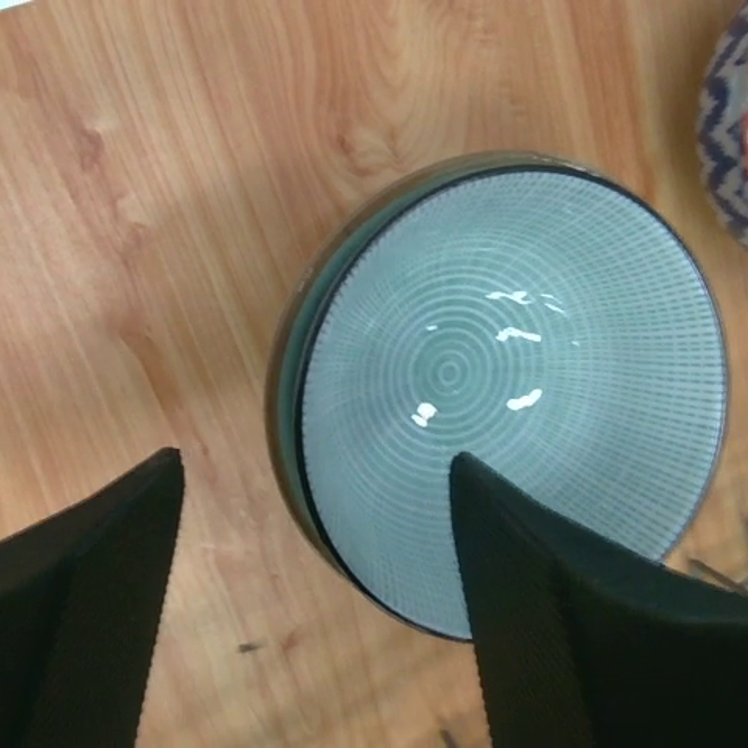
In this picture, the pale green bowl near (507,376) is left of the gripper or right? For the pale green bowl near (507,376), it's right.
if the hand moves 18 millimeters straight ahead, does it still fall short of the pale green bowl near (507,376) yes
